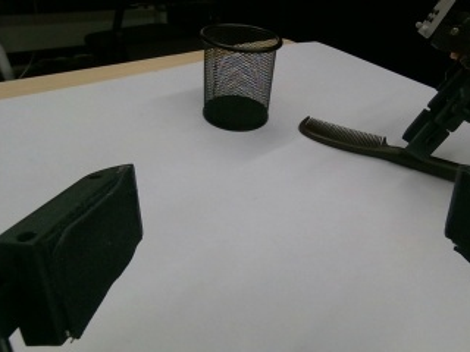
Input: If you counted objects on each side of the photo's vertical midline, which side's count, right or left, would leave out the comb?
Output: left
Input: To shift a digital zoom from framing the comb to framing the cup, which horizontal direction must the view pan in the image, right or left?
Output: left
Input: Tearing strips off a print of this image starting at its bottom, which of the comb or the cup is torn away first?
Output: the comb
